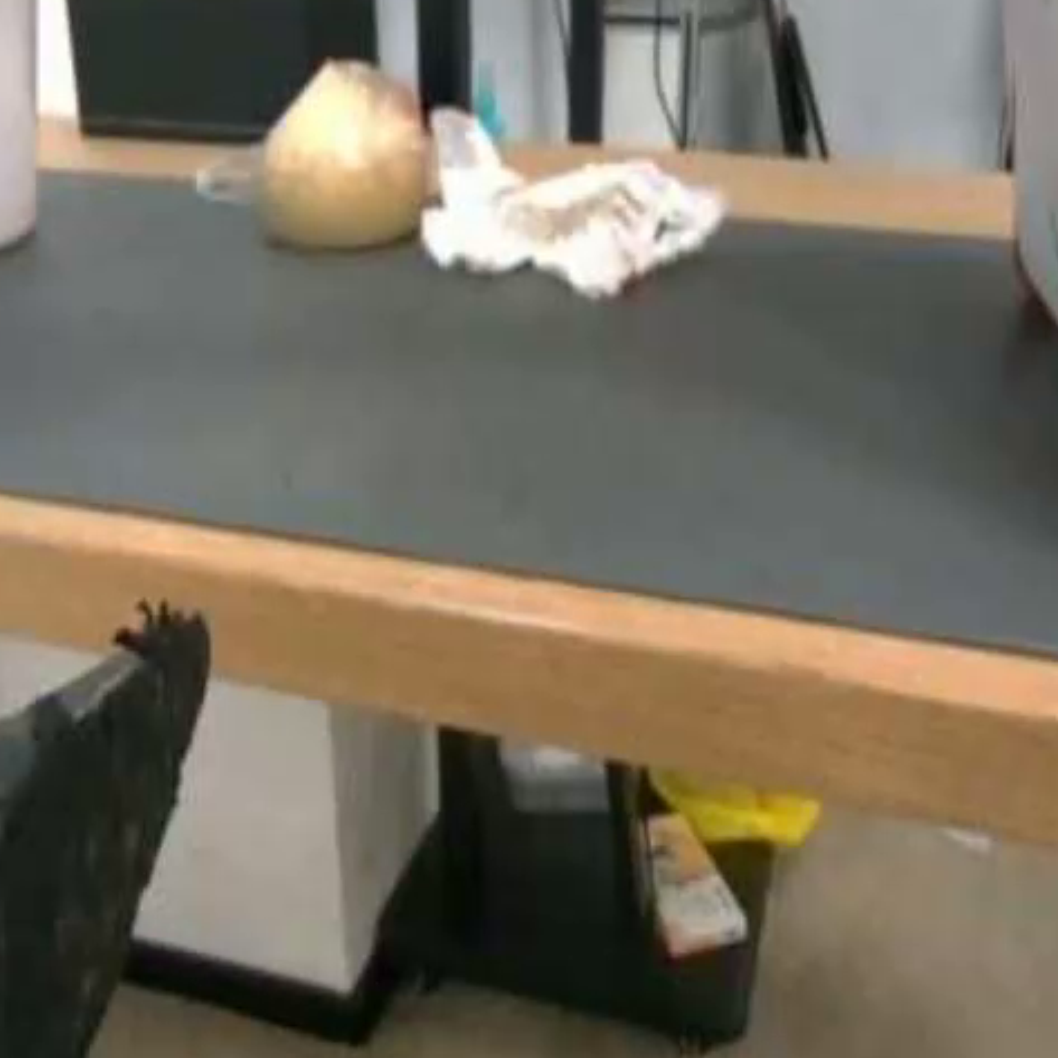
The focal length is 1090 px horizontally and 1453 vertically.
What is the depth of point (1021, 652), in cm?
21.8
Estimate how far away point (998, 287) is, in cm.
46.7
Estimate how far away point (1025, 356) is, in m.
0.39
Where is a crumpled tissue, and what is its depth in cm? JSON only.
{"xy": [573, 215], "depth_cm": 48.5}
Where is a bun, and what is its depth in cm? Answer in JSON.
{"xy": [343, 155], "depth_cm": 49.7}
